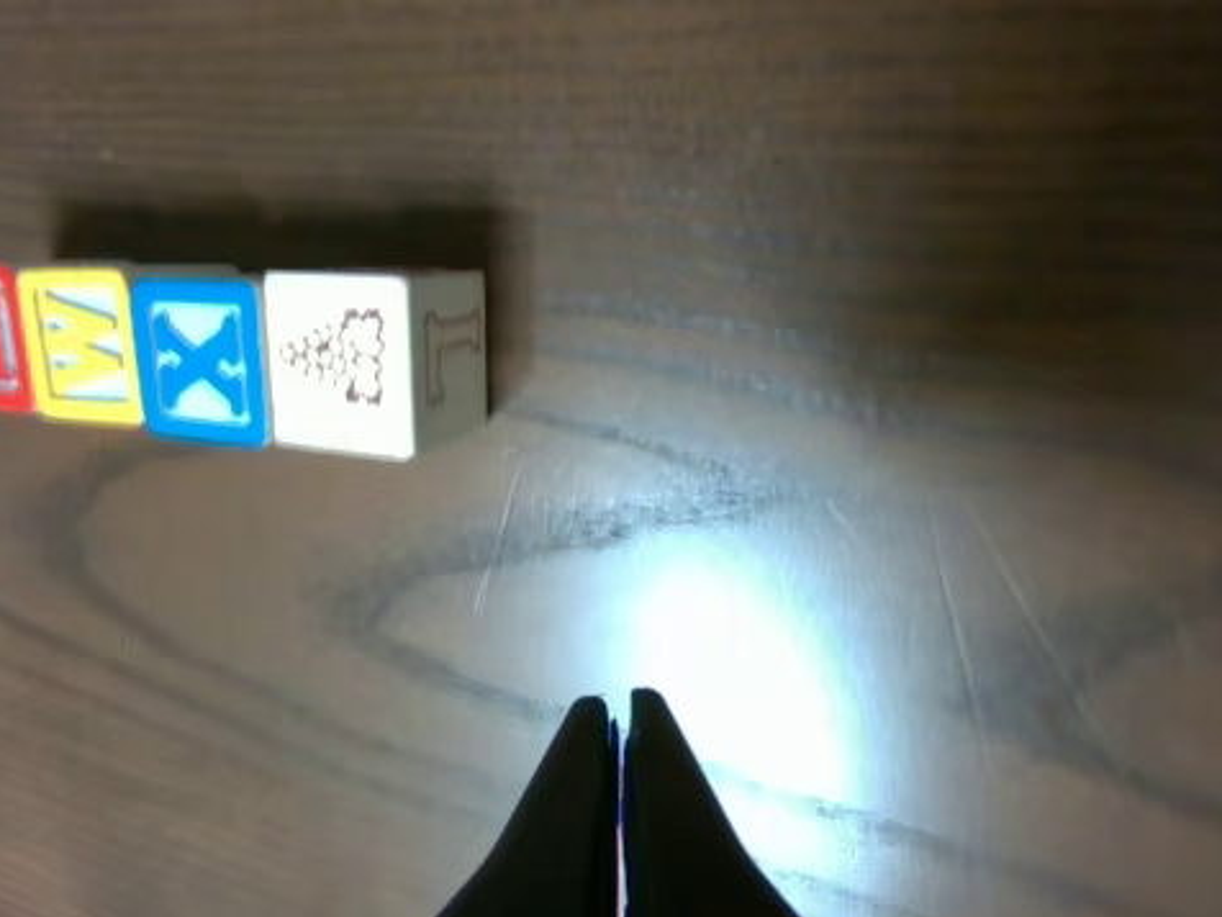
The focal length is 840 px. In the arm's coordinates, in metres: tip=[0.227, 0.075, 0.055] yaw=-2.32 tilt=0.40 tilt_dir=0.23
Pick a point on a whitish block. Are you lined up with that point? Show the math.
Whitish block: at (373, 348)
Where the gripper would land: (725, 568)
Gap right in the image ≈ -0.055 m
Gap up in the image ≈ 0.043 m
Image right, in the arm's axes = (cos(yaw), sin(yaw)) = (cos(-2.32), sin(-2.32)) = (-0.681, -0.732)
Image up, in the arm's axes = (-sin(yaw), cos(yaw)) = (0.732, -0.681)
Move = gap right × image right + gap up × image up = -0.055 × (-0.681, -0.732) + 0.043 × (0.732, -0.681) = (0.069, 0.011) m
Target = tip + move = (0.227, 0.075) + (0.069, 0.011) = (0.296, 0.086) m
Distance to move = √(0.069² + 0.011²) = 0.070 m
Lined up (within 0.02 m)? 0.070 ≥ 0.02, so no
